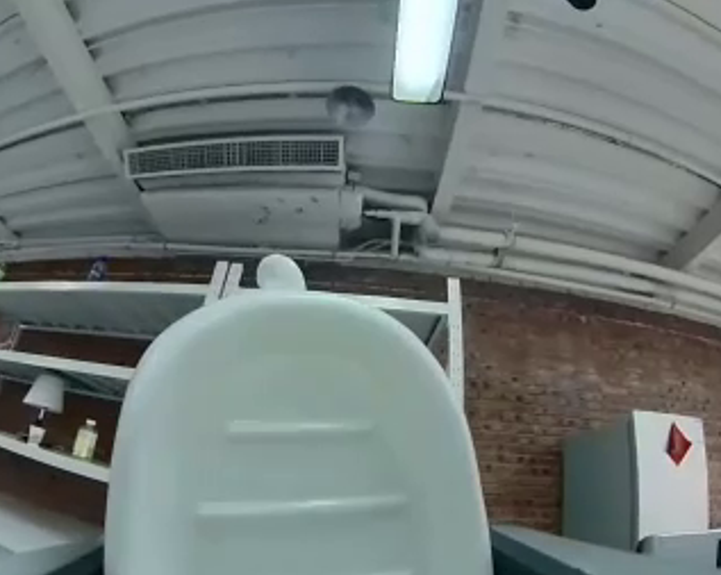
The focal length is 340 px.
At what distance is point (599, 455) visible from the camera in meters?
1.367

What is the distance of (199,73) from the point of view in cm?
155.5

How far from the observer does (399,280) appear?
2.250 meters

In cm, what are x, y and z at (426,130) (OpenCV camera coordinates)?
(36.0, -84.2, 184.6)

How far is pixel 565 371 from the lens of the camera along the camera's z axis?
6.502 ft

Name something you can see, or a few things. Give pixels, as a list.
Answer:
- soap dish (292, 571)

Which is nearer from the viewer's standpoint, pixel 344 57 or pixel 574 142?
pixel 344 57

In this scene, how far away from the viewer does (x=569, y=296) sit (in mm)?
2290

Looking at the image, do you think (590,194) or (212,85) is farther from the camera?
(590,194)

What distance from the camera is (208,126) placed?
1.824 m

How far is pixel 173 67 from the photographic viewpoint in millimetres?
1506

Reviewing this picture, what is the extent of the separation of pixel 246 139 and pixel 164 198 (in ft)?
2.066

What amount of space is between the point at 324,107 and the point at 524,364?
181.7 cm

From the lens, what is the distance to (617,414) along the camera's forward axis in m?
1.848

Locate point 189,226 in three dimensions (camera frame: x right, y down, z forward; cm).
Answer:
(-105.8, -42.5, 203.6)

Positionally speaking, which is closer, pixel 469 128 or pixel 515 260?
pixel 469 128

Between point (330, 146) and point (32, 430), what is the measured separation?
1.924 metres

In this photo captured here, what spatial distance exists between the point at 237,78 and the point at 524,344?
7.120 ft
